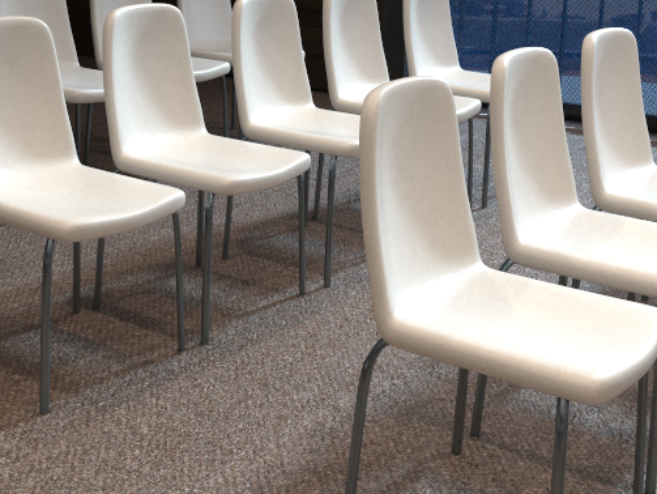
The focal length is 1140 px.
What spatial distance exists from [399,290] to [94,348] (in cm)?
121

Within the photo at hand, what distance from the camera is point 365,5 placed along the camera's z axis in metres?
4.56

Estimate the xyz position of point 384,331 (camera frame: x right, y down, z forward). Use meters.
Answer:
(0.10, 0.15, 2.22)

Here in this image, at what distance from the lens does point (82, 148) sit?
5.39 meters

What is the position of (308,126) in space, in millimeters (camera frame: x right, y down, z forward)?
(-68, -419, 3973)

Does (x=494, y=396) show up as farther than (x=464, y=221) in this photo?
Yes

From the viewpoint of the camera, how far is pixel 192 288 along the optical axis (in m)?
3.69

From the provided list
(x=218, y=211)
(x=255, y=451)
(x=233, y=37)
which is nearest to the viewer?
(x=255, y=451)

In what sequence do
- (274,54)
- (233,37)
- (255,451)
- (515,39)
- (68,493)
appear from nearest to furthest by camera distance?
(68,493)
(255,451)
(233,37)
(274,54)
(515,39)

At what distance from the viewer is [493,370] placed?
212 cm

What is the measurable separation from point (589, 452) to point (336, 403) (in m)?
0.61

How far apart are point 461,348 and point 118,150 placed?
1.54m

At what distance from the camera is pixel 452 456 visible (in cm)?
275

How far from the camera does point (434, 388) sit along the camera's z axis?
3.09 meters

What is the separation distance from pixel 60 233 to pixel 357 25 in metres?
2.18

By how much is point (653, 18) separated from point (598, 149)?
3.16 m

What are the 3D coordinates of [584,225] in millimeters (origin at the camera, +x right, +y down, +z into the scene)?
(640, -60, 2956)

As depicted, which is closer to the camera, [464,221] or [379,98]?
[379,98]

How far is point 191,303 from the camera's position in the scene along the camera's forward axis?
3.56 metres

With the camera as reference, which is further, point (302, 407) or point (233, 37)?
point (233, 37)

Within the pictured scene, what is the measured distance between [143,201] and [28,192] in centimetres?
32

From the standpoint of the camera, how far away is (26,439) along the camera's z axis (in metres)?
2.69

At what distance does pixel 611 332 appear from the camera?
2.28 metres
